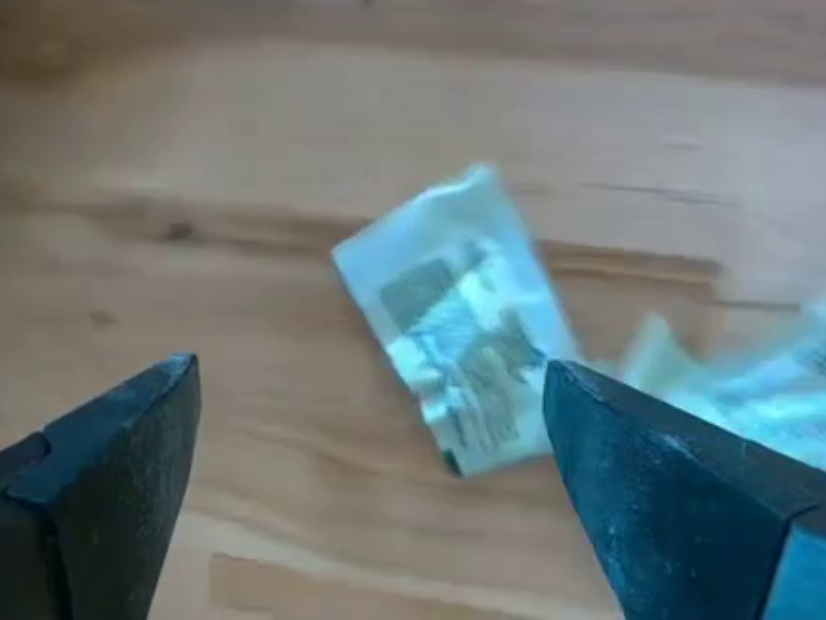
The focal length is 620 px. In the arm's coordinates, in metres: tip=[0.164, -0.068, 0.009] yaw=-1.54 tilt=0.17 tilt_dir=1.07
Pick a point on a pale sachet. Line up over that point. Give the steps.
Pale sachet: pixel (439, 268)
Where the gripper would land: (386, 348)
Gap right in the image ≈ 0.011 m
Gap up in the image ≈ 0.018 m
Image right, in the arm's axes = (cos(yaw), sin(yaw)) = (cos(-1.54), sin(-1.54)) = (0.031, -1.000)
Image up, in the arm's axes = (-sin(yaw), cos(yaw)) = (1.000, 0.031)
Move = gap right × image right + gap up × image up = 0.011 × (0.031, -1.000) + 0.018 × (1.000, 0.031) = (0.018, -0.010) m
Goal = tip + move = (0.164, -0.068) + (0.018, -0.010) = (0.182, -0.078) m
Length of the move = √(0.018² + (-0.010)²) = 0.021 m
Lined up already (within 0.02 m)? 0.021 ≥ 0.02, so no
